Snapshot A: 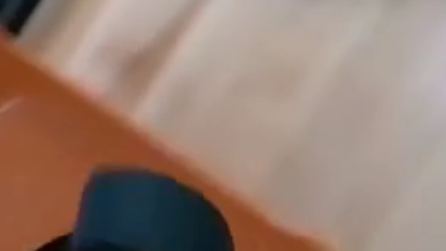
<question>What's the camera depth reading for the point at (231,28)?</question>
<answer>approx. 34.1 cm</answer>
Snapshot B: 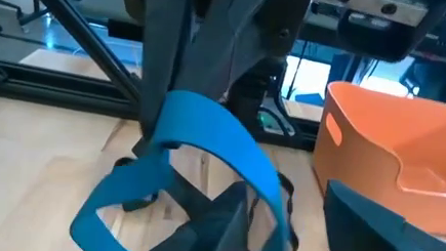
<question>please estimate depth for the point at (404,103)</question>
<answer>approx. 48.4 cm</answer>
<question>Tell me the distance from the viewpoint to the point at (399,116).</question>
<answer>approx. 49.3 cm</answer>
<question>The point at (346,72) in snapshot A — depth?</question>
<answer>approx. 32.7 cm</answer>
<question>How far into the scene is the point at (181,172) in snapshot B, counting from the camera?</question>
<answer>approx. 41.2 cm</answer>
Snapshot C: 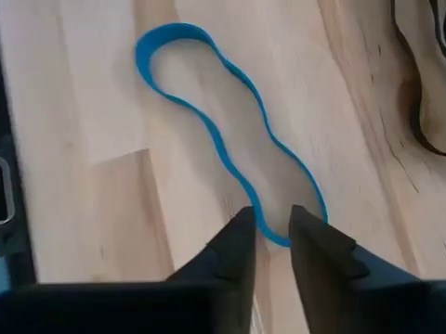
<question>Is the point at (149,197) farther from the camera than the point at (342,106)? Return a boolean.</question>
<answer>true</answer>
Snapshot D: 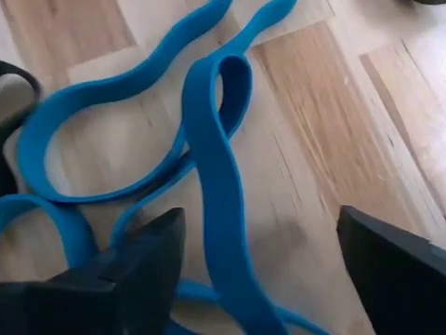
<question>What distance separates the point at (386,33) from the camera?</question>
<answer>approx. 13.5 cm</answer>
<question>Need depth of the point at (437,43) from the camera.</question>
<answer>approx. 13.6 cm</answer>
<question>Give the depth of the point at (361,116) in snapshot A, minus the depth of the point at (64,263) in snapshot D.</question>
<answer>21.2 cm</answer>
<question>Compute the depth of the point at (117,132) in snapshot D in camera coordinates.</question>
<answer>approx. 11.8 cm</answer>
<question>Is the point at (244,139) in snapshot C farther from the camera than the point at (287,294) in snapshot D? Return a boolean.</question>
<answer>true</answer>
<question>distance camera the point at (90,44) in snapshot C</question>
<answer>approx. 21.0 cm</answer>
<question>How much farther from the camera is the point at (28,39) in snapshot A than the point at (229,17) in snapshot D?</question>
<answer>22.8 cm</answer>
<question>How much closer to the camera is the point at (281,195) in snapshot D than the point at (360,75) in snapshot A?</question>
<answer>20.7 cm</answer>
